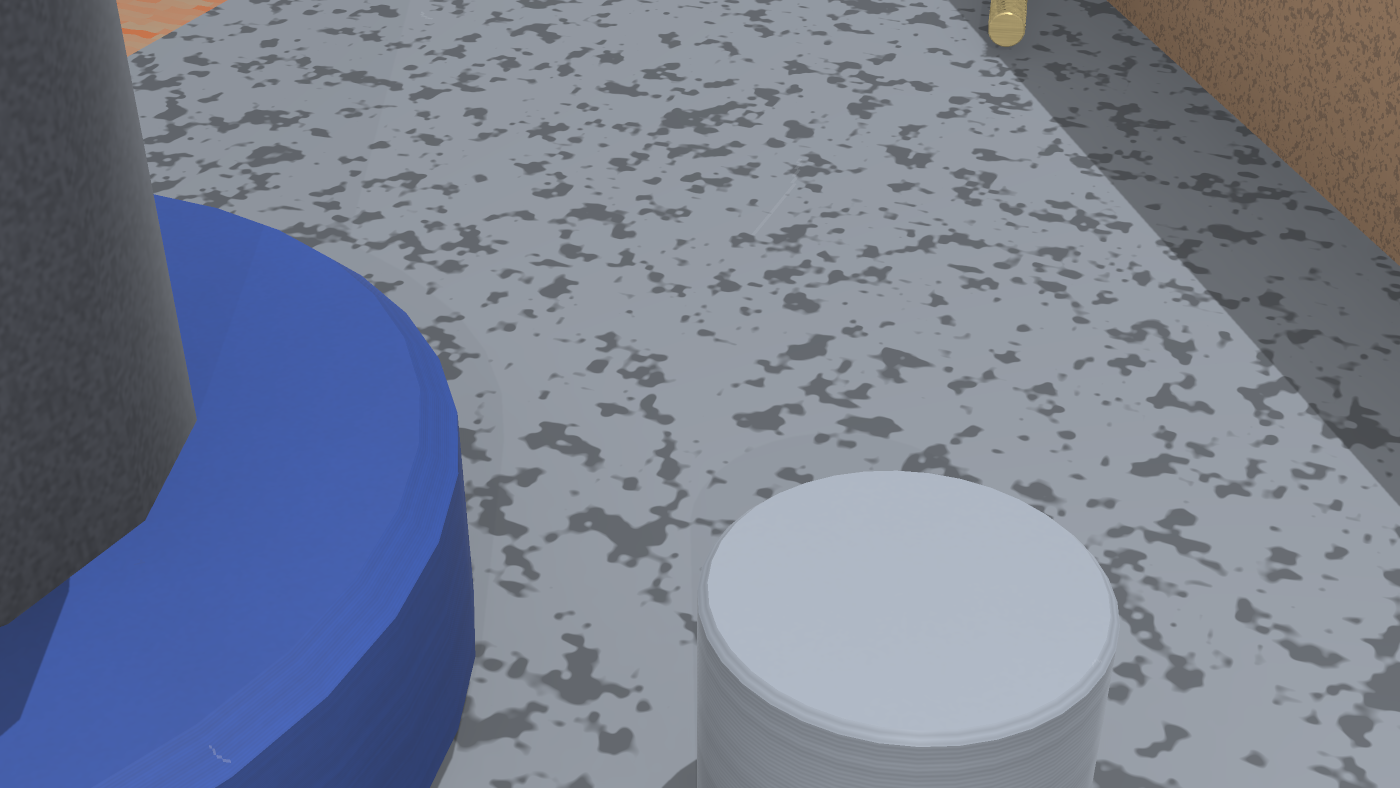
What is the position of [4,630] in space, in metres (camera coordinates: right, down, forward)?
(-0.066, 0.022, 0.165)

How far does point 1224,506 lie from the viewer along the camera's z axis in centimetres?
23.9

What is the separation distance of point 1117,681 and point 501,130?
18.0 centimetres

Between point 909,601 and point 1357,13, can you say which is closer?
point 909,601

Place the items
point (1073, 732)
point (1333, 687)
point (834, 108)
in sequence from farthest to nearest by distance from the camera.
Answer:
point (834, 108) > point (1333, 687) > point (1073, 732)

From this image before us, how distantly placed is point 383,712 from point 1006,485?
0.338 feet

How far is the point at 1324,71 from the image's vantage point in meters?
0.312

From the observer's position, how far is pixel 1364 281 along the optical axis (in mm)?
291

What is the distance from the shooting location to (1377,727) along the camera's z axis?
0.667ft

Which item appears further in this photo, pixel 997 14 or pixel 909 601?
pixel 997 14

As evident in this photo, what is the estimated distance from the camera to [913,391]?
0.263m

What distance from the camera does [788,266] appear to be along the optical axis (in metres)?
0.295

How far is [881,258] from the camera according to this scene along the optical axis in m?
0.297

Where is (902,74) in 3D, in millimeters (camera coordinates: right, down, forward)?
(42, -67, 363)

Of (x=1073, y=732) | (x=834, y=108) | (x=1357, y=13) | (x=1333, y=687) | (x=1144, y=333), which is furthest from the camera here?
(x=834, y=108)

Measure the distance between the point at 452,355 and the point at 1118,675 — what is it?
0.115 meters

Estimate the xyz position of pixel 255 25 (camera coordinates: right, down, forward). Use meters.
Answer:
(-0.099, -0.082, 0.386)

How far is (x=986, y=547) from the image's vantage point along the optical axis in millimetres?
175

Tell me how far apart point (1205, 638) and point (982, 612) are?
0.062 m

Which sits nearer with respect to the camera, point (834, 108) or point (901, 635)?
point (901, 635)

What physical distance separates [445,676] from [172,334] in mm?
47

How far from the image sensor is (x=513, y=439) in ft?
0.827
